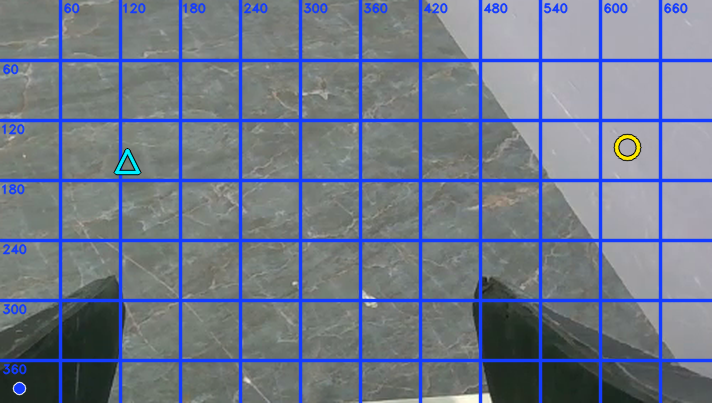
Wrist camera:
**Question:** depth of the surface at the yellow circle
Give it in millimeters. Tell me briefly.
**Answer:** Approximately 375 mm.

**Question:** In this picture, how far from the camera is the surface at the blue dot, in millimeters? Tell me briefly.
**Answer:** About 90 mm.

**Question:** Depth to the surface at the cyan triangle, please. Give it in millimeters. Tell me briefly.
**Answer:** Depth: 302 mm.

